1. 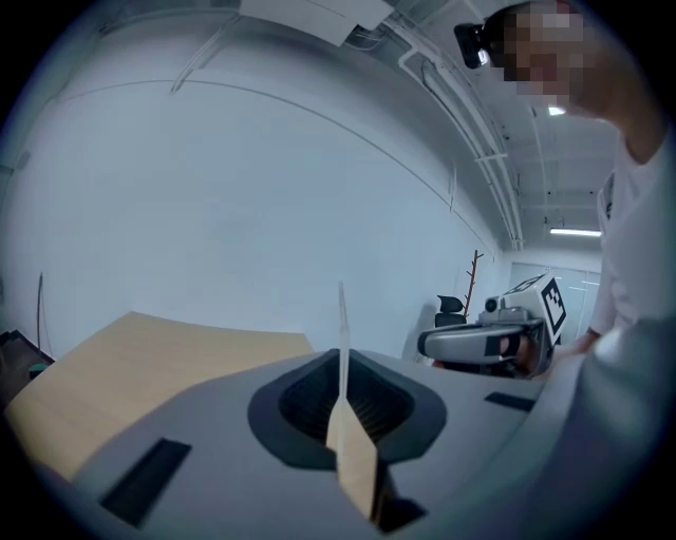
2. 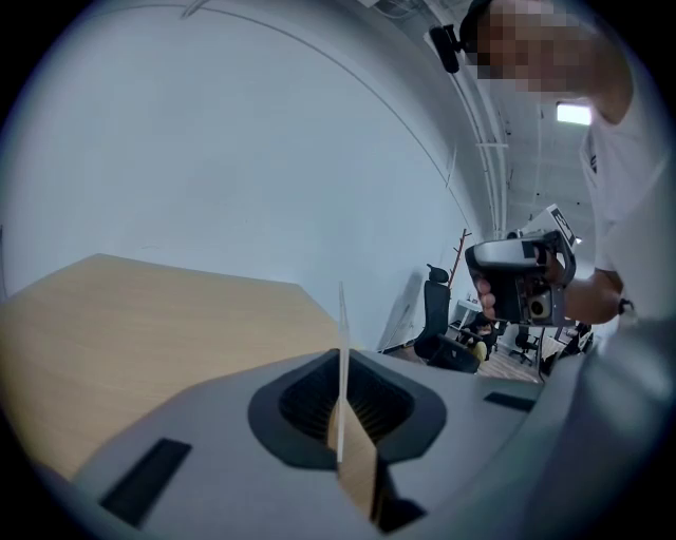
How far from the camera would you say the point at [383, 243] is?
1159 mm
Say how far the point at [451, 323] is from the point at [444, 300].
3067 mm
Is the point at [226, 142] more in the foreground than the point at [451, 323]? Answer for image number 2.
yes
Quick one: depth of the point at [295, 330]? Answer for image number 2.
424 mm
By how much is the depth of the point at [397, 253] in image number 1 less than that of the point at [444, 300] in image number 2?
245 mm
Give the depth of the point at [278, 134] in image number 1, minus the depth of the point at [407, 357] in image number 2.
-1086 mm
